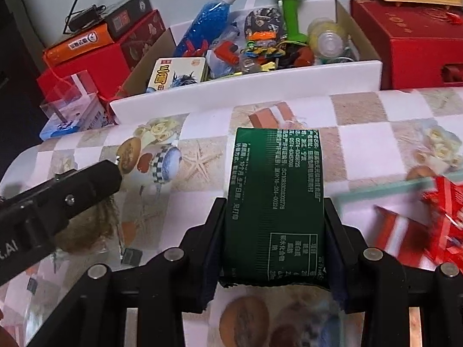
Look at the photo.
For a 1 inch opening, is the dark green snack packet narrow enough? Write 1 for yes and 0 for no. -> 0
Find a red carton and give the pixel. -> (437,47)
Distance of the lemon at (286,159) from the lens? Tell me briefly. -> No lemon in view, so I can't say.
